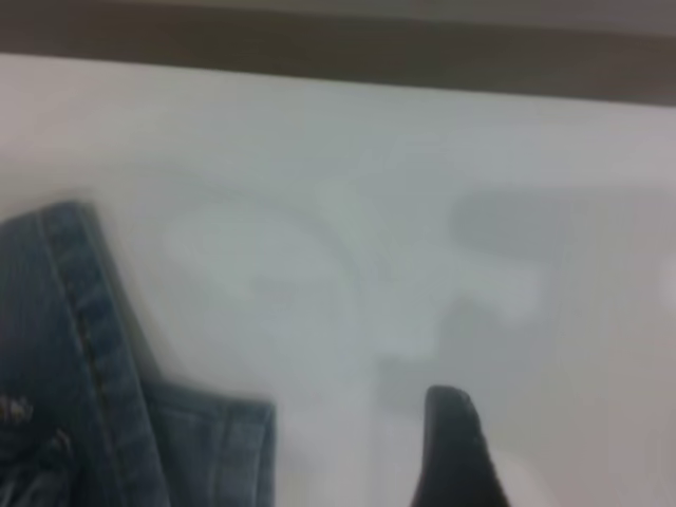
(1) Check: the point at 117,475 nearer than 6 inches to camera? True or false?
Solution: False.
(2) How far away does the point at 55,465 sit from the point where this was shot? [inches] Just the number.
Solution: 11.7
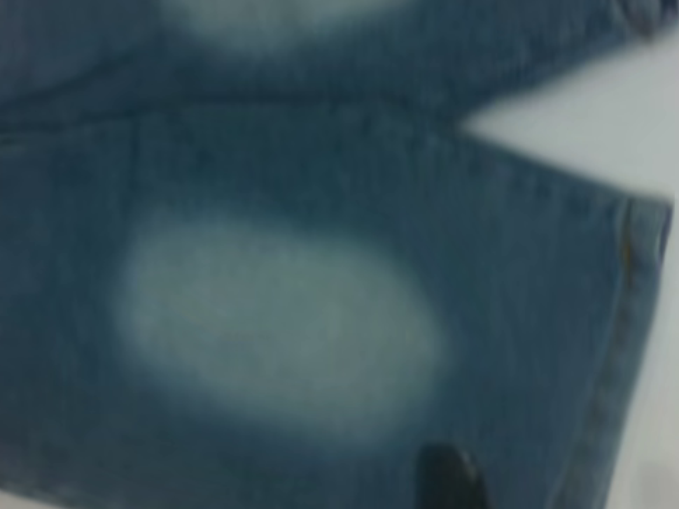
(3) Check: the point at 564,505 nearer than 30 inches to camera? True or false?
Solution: True.
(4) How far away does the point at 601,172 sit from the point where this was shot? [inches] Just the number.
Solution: 15.5
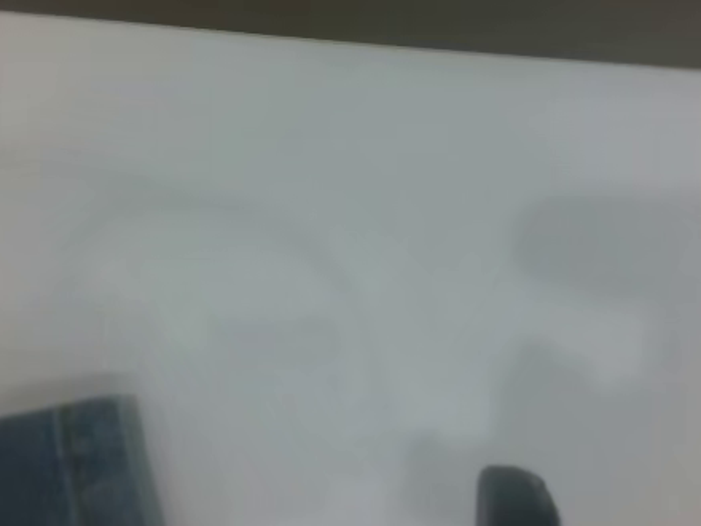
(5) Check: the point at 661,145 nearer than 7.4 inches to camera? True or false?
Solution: False.
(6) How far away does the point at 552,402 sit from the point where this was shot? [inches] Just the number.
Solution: 11.9
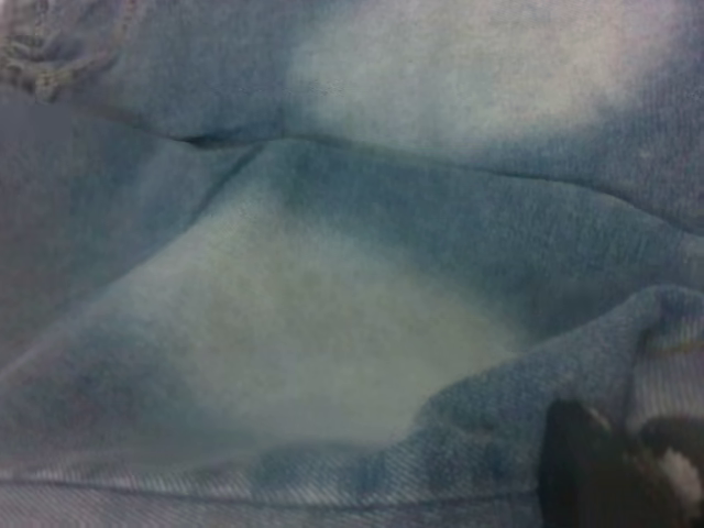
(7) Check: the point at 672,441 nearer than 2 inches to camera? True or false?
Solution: False.
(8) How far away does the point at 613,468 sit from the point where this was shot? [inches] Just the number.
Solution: 3.9
